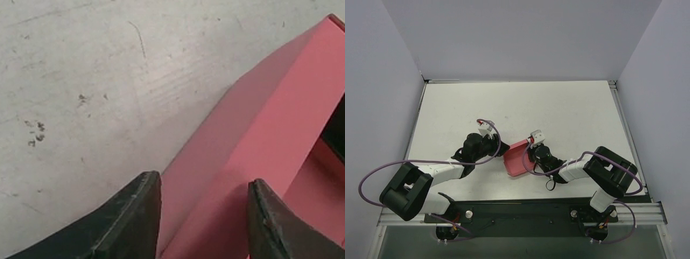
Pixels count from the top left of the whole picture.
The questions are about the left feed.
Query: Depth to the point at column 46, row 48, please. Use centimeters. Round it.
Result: Somewhere near 22 cm.
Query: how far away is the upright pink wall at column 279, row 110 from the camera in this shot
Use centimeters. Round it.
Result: 17 cm or so.
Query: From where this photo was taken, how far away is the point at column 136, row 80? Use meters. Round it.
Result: Roughly 0.24 m from the viewpoint.
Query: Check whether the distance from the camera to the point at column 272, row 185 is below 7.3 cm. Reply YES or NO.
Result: NO
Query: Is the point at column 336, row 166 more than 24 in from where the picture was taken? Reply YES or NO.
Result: NO
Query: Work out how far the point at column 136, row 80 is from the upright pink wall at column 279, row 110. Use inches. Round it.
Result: Approximately 3 in.
